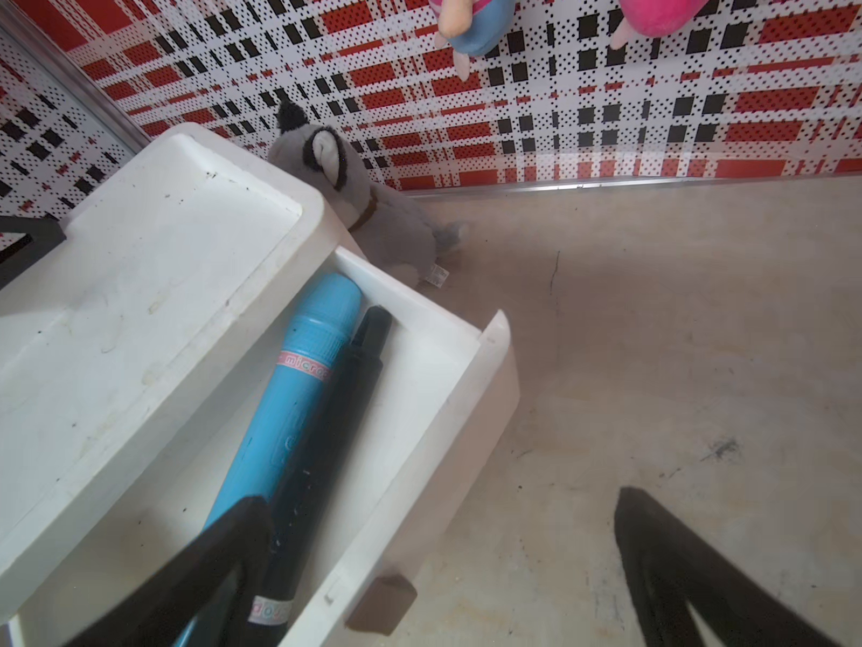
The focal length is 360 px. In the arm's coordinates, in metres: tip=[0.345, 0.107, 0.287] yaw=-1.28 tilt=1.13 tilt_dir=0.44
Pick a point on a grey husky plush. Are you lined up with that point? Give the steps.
Grey husky plush: at (400, 241)
Where the gripper would land, going straight down: (534, 586)
Gap right in the picture ≈ -0.111 m
Gap up in the picture ≈ 0.336 m
Picture right, in the arm's axes = (cos(yaw), sin(yaw)) = (cos(-1.28), sin(-1.28)) = (0.287, -0.958)
Picture up, in the arm's axes = (-sin(yaw), cos(yaw)) = (0.958, 0.287)
Move = gap right × picture right + gap up × picture up = -0.111 × (0.287, -0.958) + 0.336 × (0.958, 0.287) = (0.290, 0.203) m
New position = tip + move = (0.345, 0.107) + (0.290, 0.203) = (0.635, 0.310) m
Distance to move = √(0.290² + 0.203²) = 0.354 m
Lined up (within 0.02 m)? 0.354 ≥ 0.02, so no
